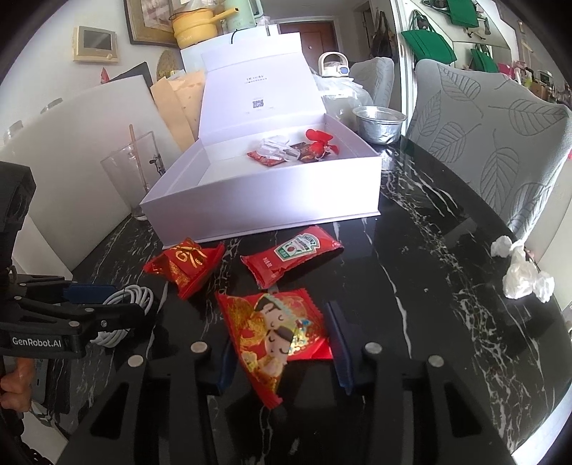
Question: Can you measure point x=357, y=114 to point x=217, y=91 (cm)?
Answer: Roughly 28.3 cm.

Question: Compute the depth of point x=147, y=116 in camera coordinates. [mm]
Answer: Roughly 311 mm.

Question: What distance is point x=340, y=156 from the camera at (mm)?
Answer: Roughly 287 mm.

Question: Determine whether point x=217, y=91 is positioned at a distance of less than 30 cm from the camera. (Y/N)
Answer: N.

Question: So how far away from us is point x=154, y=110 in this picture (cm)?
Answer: Roughly 32.2 cm.

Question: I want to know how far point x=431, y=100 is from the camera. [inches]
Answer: Roughly 14.1 in.

